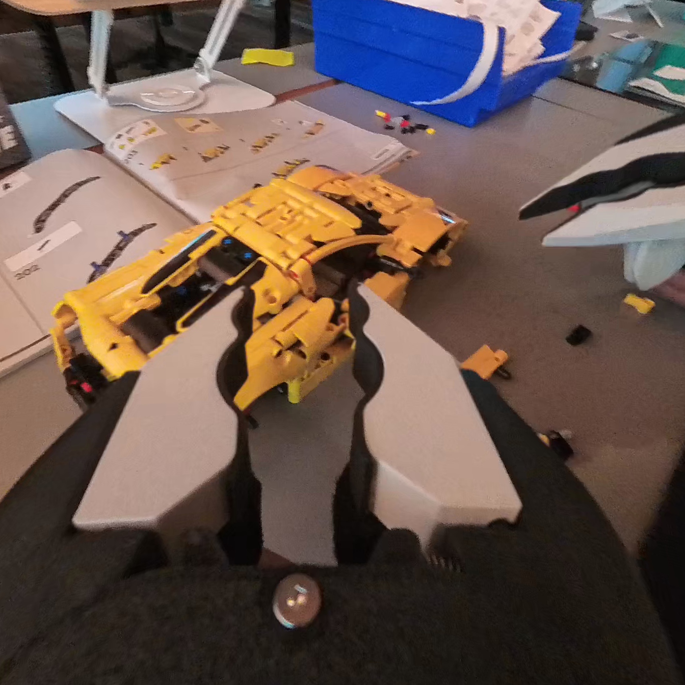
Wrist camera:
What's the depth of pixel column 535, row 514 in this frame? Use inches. 2.7 in.
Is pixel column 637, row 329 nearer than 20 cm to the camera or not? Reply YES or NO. NO.
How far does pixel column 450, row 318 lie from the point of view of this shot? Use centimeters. 27.3 cm.
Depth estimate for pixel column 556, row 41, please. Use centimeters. 53.9 cm.
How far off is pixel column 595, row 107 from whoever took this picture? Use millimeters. 566 mm.
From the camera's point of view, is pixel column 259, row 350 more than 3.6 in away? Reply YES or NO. YES.
